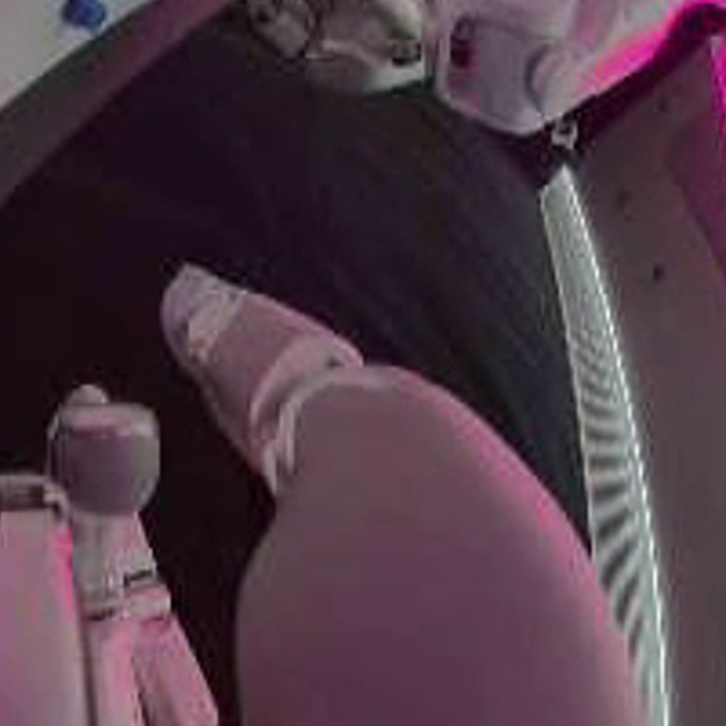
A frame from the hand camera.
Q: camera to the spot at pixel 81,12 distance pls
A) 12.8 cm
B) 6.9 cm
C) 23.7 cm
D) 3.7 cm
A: C) 23.7 cm
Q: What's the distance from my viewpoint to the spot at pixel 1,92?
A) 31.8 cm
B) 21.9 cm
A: B) 21.9 cm
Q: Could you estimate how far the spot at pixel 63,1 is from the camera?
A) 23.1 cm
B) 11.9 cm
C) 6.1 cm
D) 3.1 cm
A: A) 23.1 cm
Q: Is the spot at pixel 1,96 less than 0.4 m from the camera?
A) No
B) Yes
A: B) Yes
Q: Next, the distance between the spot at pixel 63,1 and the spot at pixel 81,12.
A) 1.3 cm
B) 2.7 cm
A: A) 1.3 cm
